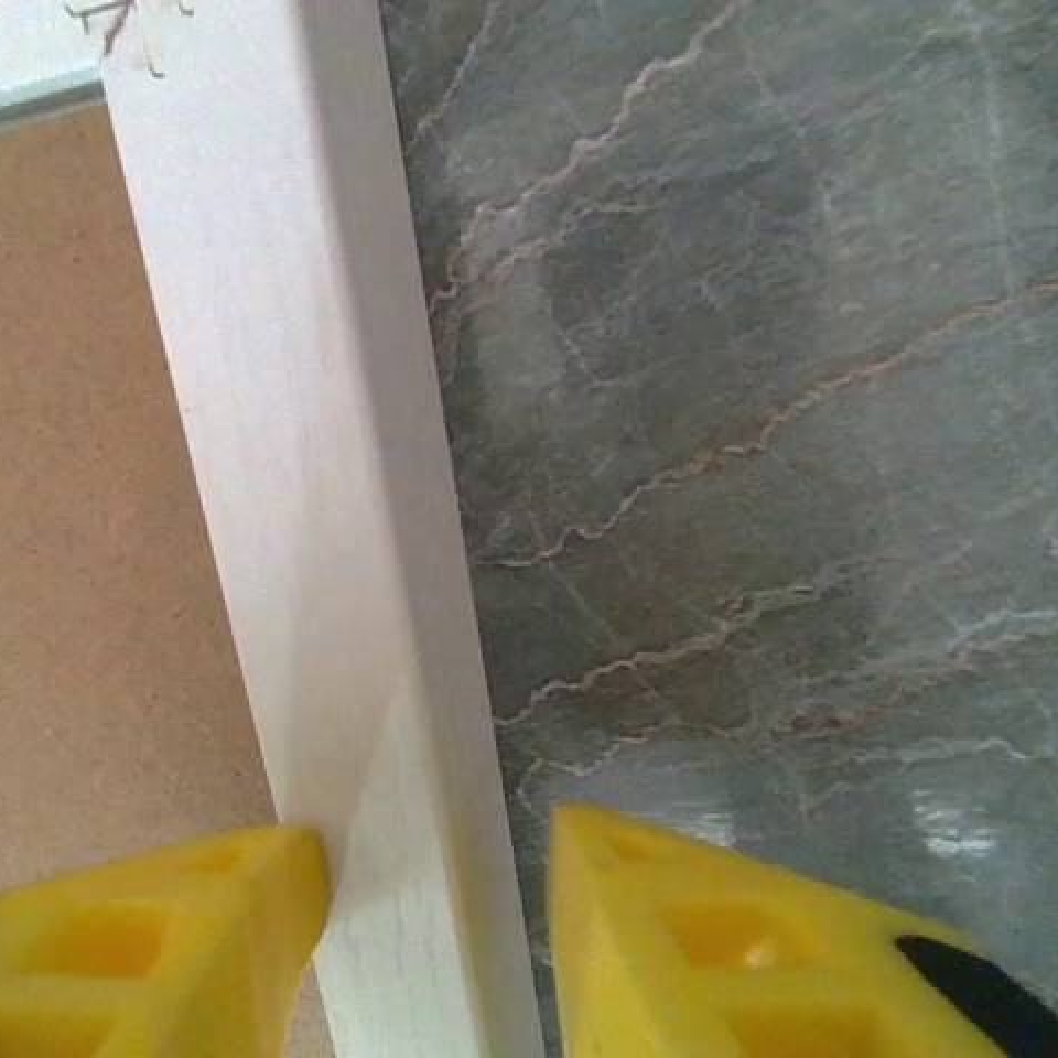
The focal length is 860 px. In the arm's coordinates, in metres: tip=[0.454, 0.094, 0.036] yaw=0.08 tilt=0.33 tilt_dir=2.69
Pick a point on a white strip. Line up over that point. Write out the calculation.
White strip: at (263, 164)
Going straight down, the gripper lands at: (420, 845)
Gap right in the image ≈ -0.015 m
Gap up in the image ≈ 0.068 m
Image right, in the arm's axes = (cos(yaw), sin(yaw)) = (cos(0.08), sin(0.08)) = (0.997, 0.080)
Image up, in the arm's axes = (-sin(yaw), cos(yaw)) = (-0.080, 0.997)
Move = gap right × image right + gap up × image up = -0.015 × (0.997, 0.080) + 0.068 × (-0.080, 0.997) = (-0.020, 0.067) m
Target = tip + move = (0.454, 0.094) + (-0.020, 0.067) = (0.434, 0.161) m
Distance to move = √((-0.020)² + 0.067²) = 0.070 m
Lined up to begin with (within 0.02 m)? 0.070 ≥ 0.02, so no
